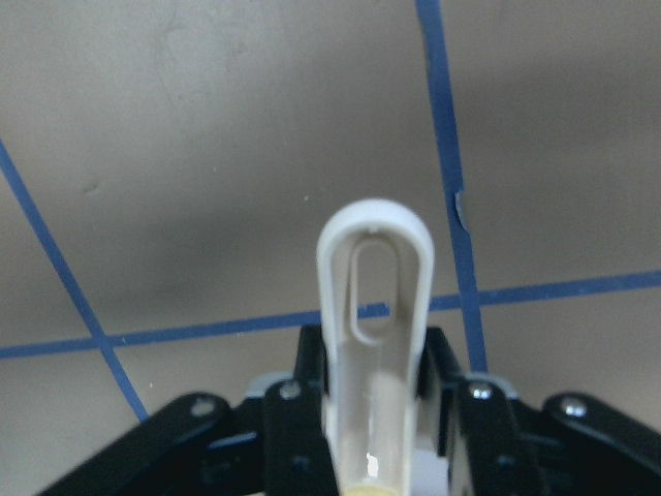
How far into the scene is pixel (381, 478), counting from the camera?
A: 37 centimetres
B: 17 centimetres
B
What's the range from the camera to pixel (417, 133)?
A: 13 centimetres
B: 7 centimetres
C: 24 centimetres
C
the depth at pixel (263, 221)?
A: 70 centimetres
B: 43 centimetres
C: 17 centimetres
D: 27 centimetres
D
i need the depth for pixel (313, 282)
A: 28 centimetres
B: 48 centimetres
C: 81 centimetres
A
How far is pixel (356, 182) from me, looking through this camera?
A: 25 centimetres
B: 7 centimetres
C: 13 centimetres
A
